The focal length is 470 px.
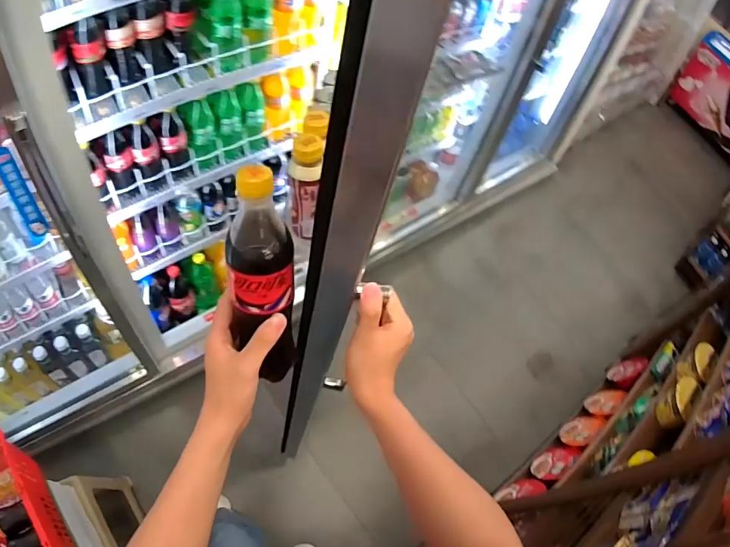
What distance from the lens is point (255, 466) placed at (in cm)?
153.8

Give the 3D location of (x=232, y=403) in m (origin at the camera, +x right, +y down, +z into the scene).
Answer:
(-0.121, 0.123, 0.412)

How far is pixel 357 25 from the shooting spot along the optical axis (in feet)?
0.706

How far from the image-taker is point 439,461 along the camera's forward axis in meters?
0.440

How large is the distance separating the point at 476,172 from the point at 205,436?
1660 millimetres

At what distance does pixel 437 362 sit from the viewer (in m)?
1.775

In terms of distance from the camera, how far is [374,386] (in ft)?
1.499

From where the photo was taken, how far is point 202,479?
393 mm

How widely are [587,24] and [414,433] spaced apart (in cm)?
215.2

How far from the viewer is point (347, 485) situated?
53.53 inches

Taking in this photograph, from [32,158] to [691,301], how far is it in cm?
300.1

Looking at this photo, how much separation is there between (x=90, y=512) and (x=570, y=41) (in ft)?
8.412

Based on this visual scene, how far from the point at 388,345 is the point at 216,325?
0.172 m

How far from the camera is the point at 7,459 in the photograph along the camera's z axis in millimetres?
607

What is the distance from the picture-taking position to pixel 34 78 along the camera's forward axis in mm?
498

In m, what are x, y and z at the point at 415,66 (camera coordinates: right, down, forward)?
(0.028, -0.109, 0.228)

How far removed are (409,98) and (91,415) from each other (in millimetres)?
1485

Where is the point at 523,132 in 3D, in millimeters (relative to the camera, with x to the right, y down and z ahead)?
(837, -717, 2244)
